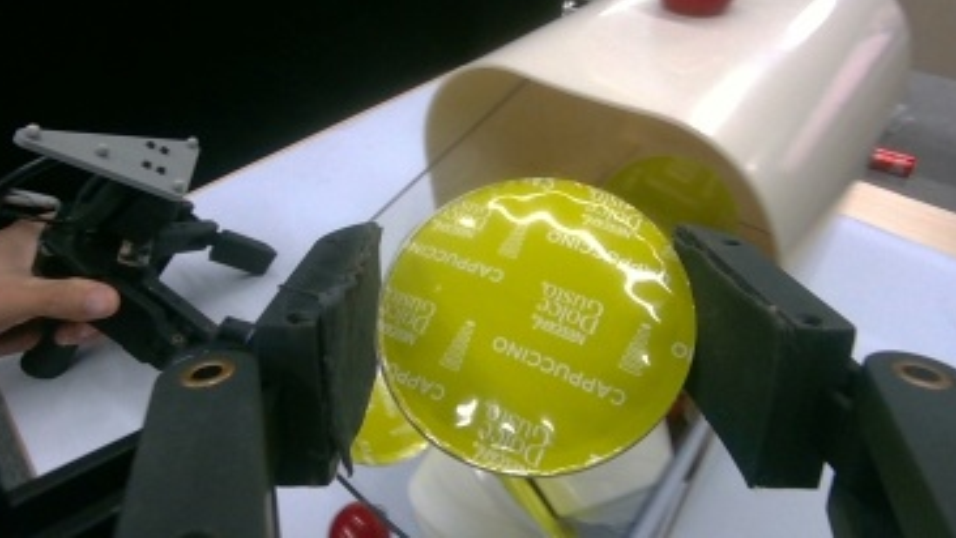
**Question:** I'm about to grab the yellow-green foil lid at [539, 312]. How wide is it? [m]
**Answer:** 0.049m wide.

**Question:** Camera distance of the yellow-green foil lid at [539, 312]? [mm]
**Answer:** It's roughly 88mm from the lens.

